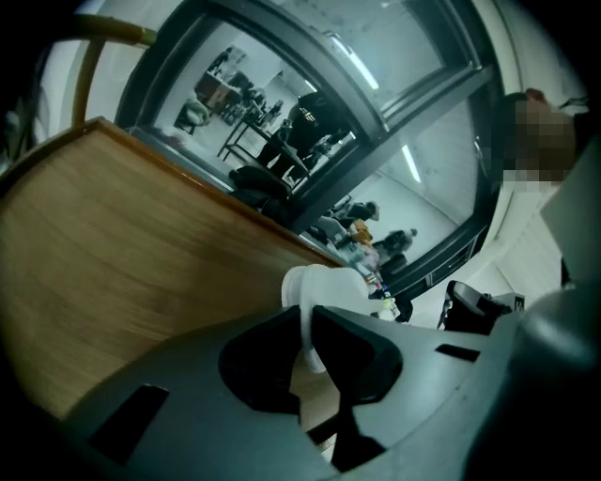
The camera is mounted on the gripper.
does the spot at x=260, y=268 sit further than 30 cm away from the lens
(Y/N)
N
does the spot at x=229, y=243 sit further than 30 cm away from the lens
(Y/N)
N
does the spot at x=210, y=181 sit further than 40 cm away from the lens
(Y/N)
Y
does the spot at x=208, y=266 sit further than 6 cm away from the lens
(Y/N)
Y
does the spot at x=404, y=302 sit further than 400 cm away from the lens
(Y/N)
N
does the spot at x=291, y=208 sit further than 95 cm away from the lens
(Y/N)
N
